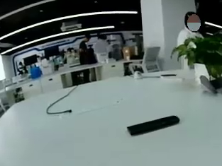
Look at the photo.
depth of the black remote at (153, 125)
Tell me briefly.
The black remote at (153, 125) sits 0.38 m from the camera.
Depth-wise, which is further back, the spot at pixel (130, 142) or the spot at pixel (120, 66)? Answer in a sentence.
Ranking the spot at pixel (130, 142) and the spot at pixel (120, 66) by depth, the farther comes out as the spot at pixel (120, 66).
Of the spot at pixel (57, 27) and the spot at pixel (133, 66), which sits deeper in the scene? Answer in a sentence.
For the spot at pixel (57, 27) versus the spot at pixel (133, 66), the deeper object is the spot at pixel (57, 27).
Please tell me the depth of the spot at pixel (73, 24) as seen from the camera. Answer in a sentence.
From the viewpoint of this photo, the spot at pixel (73, 24) is 5.41 m away.
Find the depth of the spot at pixel (159, 143). Answer in a sentence.
The camera sees the spot at pixel (159, 143) at a depth of 0.31 m.
Estimate depth: the spot at pixel (164, 36). Answer in a sentence.
From where the picture was taken, the spot at pixel (164, 36) is about 3.03 m away.
